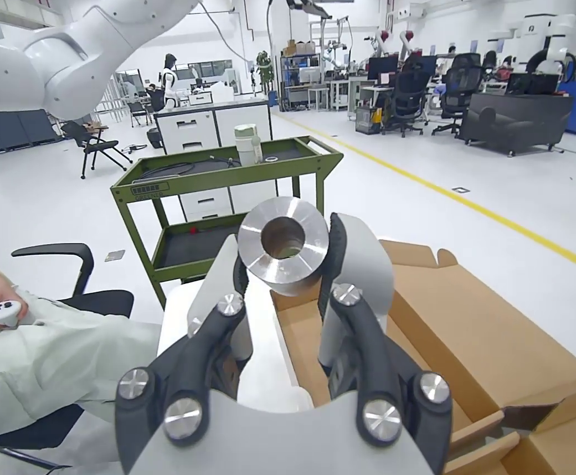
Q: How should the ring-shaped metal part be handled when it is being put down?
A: Keep a firm, even grip on its outer sides and lower it gently so it doesn't drop or roll away.
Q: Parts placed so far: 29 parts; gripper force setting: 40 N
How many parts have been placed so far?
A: So far, 29 parts have been placed.
Q: How much extra depth does pixel (391, 60) have over the green cart at (215, 177)? Tell me briefly.
A: Looks like 2.996m.
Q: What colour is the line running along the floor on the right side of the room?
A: The line on the floor is yellow.
Q: How far off is pixel (275, 309) from whoever took this picture? Answer in a sentence.
A: The depth is 0.542m.
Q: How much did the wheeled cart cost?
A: Can't tell from the photo.
Q: How far do you reckon pixel (479, 381) is from the green cart at (215, 177)? Tell me briefly.
A: Around 0.781m, point to point.
